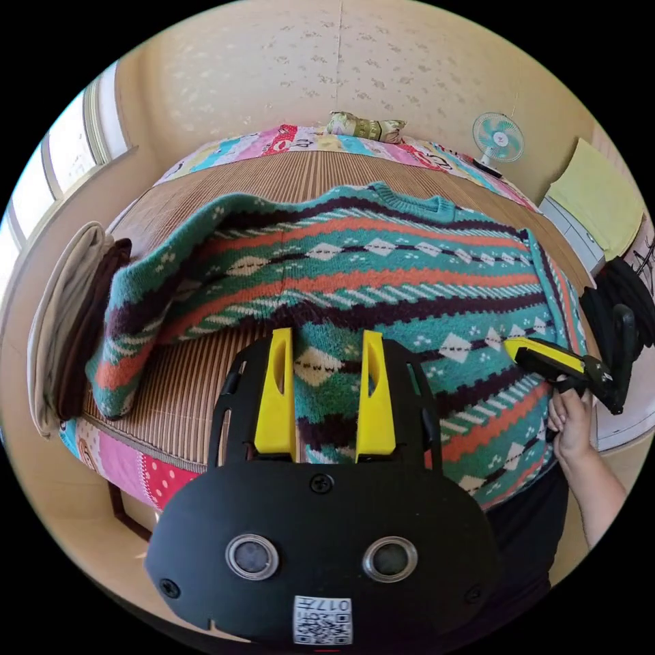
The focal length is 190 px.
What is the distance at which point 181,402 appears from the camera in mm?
219

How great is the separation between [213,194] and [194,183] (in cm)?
29.0

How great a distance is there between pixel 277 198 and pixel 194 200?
14.53 inches

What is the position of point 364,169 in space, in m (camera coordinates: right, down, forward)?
(0.136, -0.665, 0.603)

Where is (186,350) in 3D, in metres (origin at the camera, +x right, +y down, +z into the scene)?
(-0.229, 0.025, 0.255)

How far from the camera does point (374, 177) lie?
569 mm

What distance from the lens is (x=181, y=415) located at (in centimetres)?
21.0

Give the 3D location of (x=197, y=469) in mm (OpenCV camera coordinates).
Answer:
(-176, 177, 180)

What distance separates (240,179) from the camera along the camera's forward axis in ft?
1.78

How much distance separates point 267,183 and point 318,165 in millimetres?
242

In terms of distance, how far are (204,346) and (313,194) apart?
0.49 m

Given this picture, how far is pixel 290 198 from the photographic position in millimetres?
449

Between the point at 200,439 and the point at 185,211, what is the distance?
2.263 feet

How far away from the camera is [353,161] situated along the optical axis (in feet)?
2.12

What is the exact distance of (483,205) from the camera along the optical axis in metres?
0.58

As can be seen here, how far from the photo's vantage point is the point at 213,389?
0.23 m

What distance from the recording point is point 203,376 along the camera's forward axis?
0.781 ft
